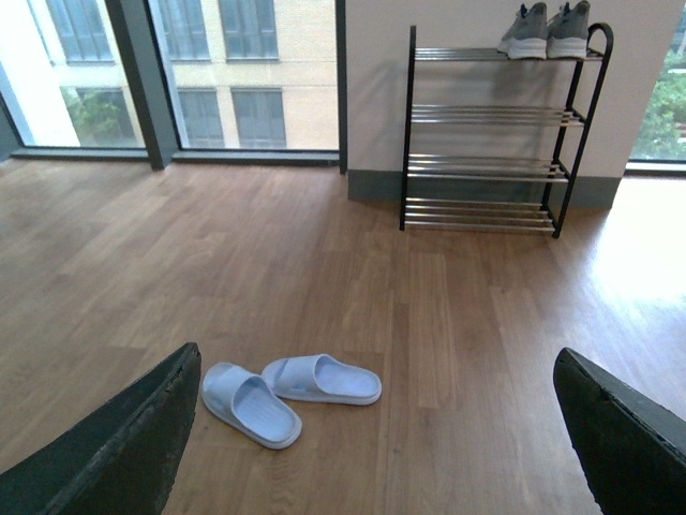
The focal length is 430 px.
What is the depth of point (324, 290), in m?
1.08
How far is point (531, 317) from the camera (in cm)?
98.8
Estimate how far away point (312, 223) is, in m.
1.40
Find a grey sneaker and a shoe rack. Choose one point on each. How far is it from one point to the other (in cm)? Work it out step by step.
Grey sneaker: at (522, 42), depth ≈ 112.2 cm
Shoe rack: at (440, 214), depth ≈ 143.4 cm
Difference in the image plane ≈ 44.7 cm
Depth difference = 143.4 - 112.2 = 31.2 cm
Distance = sqrt(difference in the image plane^2 + depth difference^2) = sqrt(44.7^2 + 31.2^2) = 54.5 cm
